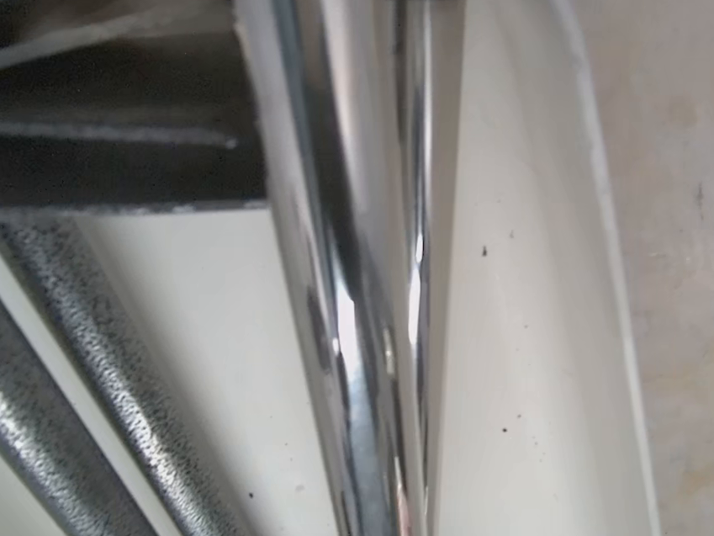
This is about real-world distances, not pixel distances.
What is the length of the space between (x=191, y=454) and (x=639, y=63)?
0.188 metres

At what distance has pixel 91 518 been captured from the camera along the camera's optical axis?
0.184 m

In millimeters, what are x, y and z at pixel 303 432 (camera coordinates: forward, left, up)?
(228, 21, -63)

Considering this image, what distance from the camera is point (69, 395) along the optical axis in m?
0.182

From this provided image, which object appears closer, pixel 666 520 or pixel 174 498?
pixel 174 498

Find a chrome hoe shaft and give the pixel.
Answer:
(351, 342)

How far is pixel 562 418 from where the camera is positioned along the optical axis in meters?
0.210

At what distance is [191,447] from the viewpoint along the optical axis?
0.678 feet

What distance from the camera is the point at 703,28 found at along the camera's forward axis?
150 millimetres

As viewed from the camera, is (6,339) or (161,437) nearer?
(6,339)

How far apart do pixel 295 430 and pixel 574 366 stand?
0.111 m

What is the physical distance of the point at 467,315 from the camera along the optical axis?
19.6 centimetres

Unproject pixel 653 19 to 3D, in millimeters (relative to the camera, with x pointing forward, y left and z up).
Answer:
(152, -81, 63)

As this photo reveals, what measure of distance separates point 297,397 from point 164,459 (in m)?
0.051

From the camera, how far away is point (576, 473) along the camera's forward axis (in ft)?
0.723

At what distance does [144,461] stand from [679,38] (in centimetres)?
20.4

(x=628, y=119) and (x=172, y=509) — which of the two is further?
(x=172, y=509)

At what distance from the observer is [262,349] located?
212 millimetres
